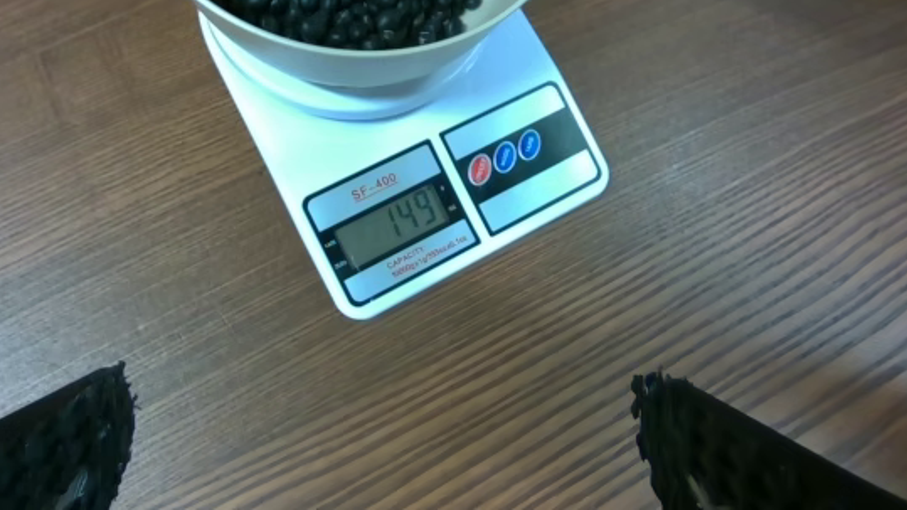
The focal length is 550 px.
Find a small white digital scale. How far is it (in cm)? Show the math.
Pixel: (421, 187)
Edges: (271, 173), (539, 39)
Size in pixels = √((539 - 271)² + (173 - 39)²) = 300 px
Real size ≈ 15.0 cm
Distance = focal length · real size / size in pixels = 550 · 15.0 / 300 = 27.5 cm
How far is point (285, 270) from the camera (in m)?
0.262
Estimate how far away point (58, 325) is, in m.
0.246
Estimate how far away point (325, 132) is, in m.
0.254
